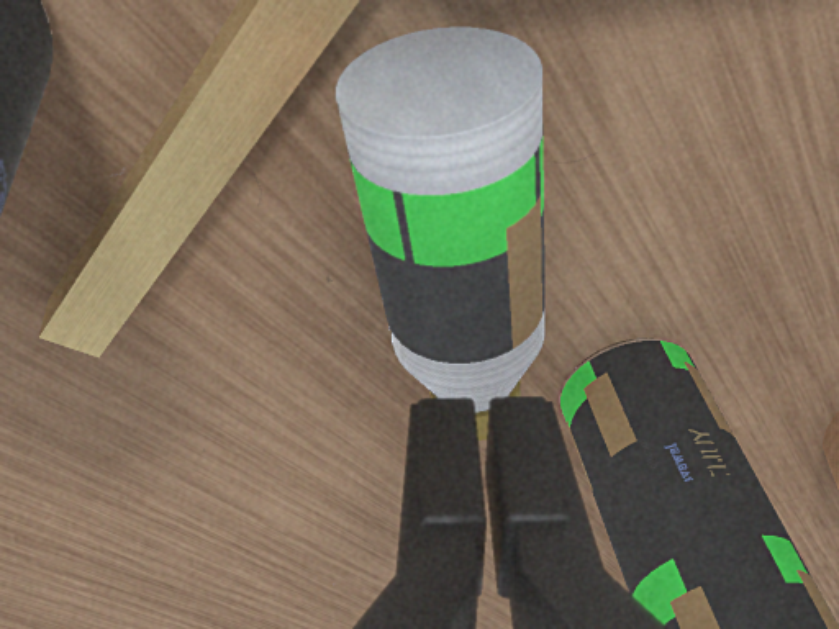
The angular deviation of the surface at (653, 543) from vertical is 0°.
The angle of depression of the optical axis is 44°.
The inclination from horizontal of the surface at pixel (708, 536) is 90°.
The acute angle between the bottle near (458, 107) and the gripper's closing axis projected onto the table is 83°.
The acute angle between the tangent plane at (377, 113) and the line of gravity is 0°.
